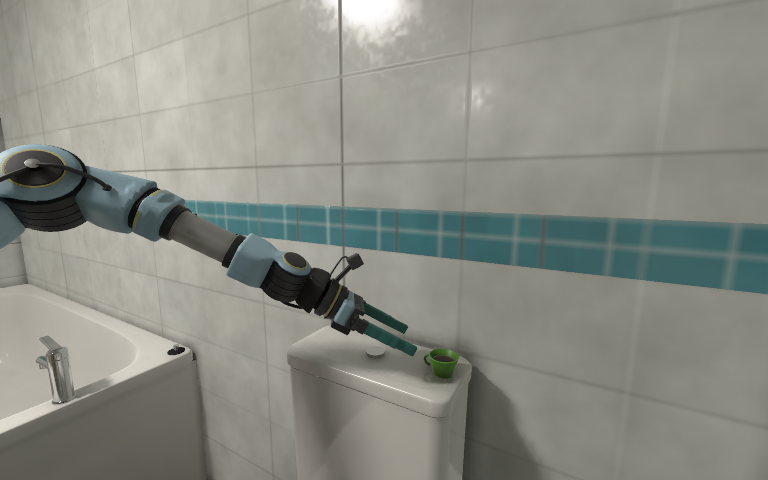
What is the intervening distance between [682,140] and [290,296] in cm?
65.7

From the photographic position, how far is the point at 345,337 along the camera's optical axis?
79.7 cm

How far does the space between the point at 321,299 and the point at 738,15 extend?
0.725 meters

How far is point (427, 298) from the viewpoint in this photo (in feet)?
2.465

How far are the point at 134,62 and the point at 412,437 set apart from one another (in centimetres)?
147.0

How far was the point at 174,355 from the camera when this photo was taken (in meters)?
1.204

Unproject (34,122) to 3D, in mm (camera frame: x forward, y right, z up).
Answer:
(1696, -1753, 589)

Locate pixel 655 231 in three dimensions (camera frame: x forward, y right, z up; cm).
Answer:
(53.6, 43.1, 1.3)

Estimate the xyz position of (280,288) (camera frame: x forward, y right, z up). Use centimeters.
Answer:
(55.7, -17.1, -8.0)

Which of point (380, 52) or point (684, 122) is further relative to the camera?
point (380, 52)

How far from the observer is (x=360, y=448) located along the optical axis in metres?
0.669

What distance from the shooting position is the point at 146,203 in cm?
50.2

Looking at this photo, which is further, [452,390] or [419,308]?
[419,308]

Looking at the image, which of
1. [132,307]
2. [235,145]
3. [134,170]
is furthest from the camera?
[132,307]

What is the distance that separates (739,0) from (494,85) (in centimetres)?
32.6

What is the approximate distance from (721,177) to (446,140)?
0.426m

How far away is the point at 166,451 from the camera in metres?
1.188

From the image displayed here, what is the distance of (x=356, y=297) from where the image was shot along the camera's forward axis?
62.8 cm

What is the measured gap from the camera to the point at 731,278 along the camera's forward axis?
19.69 inches

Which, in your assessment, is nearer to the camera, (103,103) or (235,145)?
(235,145)

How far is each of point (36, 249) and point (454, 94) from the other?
249.5 cm

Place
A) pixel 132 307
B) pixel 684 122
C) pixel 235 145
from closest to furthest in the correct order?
pixel 684 122 < pixel 235 145 < pixel 132 307

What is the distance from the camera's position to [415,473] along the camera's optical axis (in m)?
0.612
